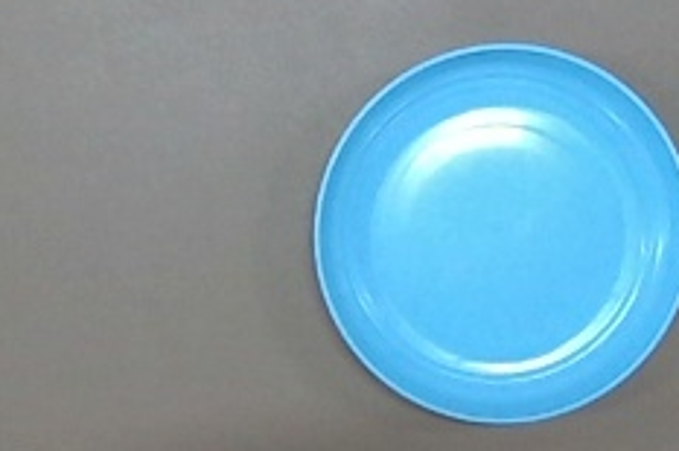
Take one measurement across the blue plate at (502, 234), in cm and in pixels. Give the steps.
Actual size ≈ 19.8 cm
Edges: (504, 45), (504, 423)
Size in pixels = 423 - 45 = 378 px
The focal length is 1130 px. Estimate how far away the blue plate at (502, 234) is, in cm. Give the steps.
Depth = focal length × actual size / size in pixels = 1130 × 19.8 / 378 = 59.2 cm
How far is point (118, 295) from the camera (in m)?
0.612
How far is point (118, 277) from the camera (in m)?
0.611
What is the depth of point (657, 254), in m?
0.595
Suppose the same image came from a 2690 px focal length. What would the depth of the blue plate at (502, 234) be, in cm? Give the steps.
Depth = focal length × actual size / size in pixels = 2690 × 19.8 / 378 = 140.9 cm
